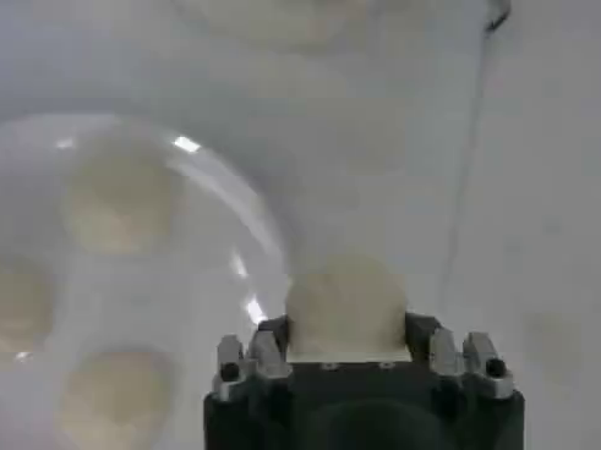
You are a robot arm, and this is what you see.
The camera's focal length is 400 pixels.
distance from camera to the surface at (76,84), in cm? Estimated at 34.2 cm.
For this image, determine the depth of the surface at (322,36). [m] 0.419 m.
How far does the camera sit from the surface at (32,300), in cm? Roughly 32.6 cm from the viewpoint.
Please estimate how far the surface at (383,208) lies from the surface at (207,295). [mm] 210 mm or so.
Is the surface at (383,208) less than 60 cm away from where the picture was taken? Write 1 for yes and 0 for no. 1
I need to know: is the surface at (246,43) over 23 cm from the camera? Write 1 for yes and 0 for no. 1
